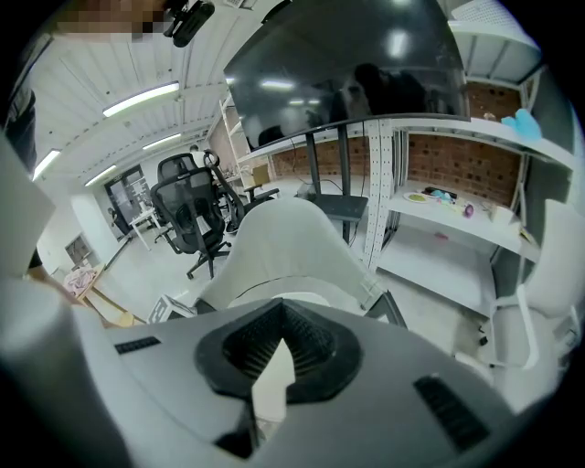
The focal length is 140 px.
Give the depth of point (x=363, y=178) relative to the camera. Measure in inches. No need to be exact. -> 44 inches.
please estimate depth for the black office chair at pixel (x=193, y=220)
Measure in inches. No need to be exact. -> 40 inches.
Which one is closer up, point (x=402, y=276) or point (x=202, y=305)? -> Point (x=202, y=305).
